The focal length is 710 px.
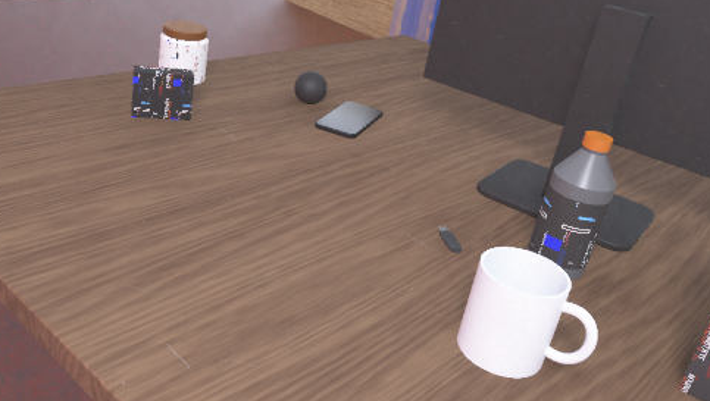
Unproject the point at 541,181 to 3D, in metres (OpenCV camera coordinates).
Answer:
(0.276, -0.028, 1.069)

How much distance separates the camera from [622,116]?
952 mm

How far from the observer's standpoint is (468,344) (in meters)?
0.68

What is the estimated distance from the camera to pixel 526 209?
977 mm

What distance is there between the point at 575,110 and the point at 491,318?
417mm

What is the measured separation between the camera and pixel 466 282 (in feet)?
2.62

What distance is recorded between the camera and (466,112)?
1.33m

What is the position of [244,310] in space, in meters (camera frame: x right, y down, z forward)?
(-0.105, 0.105, 0.679)

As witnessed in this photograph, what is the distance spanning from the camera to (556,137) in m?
1.29

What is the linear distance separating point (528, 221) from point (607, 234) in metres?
0.10

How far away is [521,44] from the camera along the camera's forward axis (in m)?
1.00

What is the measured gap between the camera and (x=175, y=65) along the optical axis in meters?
1.16

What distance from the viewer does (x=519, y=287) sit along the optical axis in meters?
0.71

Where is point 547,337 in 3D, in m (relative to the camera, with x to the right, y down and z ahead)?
(0.173, 0.123, 0.656)
